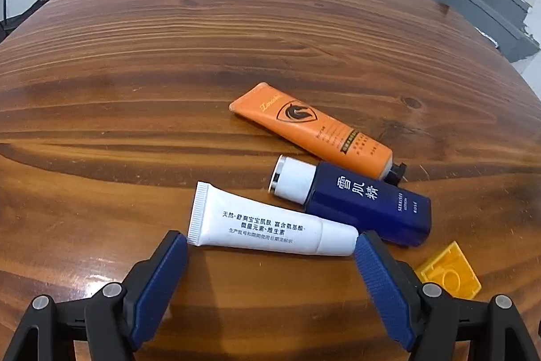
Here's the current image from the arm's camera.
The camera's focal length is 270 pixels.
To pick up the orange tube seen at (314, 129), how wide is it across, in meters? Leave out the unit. 0.026
